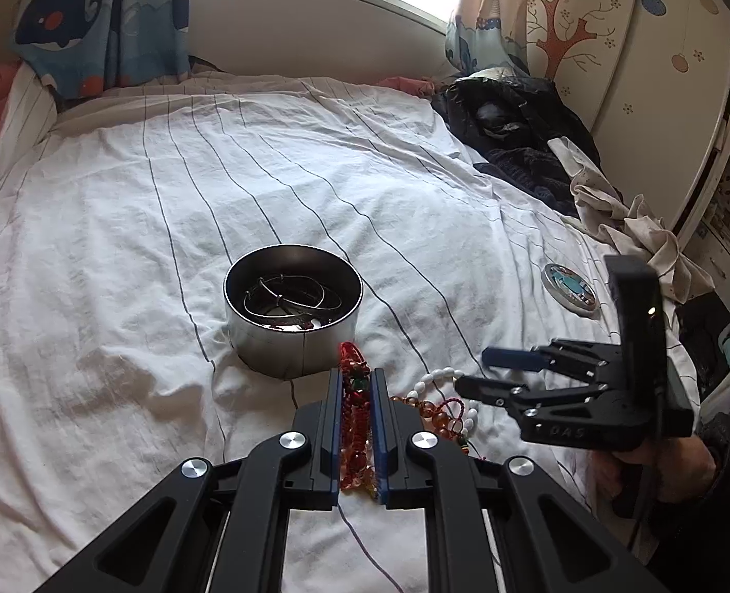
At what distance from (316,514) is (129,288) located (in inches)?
8.23

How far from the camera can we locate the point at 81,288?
17.3cm

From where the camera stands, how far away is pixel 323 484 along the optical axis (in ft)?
0.216

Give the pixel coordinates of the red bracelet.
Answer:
(354, 412)

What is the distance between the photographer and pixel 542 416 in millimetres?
150

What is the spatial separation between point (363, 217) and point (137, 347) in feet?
0.900

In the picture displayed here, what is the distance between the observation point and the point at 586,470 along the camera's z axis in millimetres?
187

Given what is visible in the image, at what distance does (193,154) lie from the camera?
416 mm

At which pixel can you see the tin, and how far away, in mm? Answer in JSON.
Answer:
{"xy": [293, 319], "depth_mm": 209}

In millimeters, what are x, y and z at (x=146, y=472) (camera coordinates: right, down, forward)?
(-117, 95, 122)

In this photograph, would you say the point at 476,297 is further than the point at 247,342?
Yes

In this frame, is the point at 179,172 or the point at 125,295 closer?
the point at 125,295

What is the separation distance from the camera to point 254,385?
18.3 centimetres

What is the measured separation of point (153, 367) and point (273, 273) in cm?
12.3

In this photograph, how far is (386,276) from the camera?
30.1cm

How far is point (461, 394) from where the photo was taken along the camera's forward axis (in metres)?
0.215

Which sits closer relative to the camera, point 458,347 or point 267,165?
point 458,347

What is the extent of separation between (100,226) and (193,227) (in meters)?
0.107

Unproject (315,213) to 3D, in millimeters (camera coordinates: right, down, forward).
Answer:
(-56, -94, 349)
